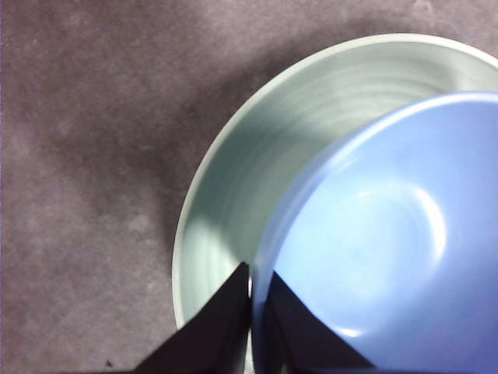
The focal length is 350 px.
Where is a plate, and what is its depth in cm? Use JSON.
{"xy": [249, 172], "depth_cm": 16.6}
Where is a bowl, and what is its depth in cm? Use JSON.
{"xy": [389, 249], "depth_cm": 16.6}
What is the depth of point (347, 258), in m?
0.163
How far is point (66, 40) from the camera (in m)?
0.151
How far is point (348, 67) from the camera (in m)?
0.157
